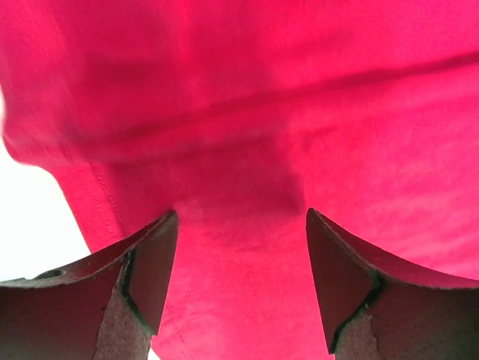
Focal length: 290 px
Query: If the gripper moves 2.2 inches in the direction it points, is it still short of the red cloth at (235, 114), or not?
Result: No.
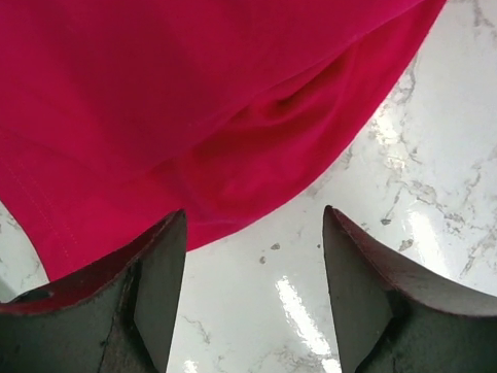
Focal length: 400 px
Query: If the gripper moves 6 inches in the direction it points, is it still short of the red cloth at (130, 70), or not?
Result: No.
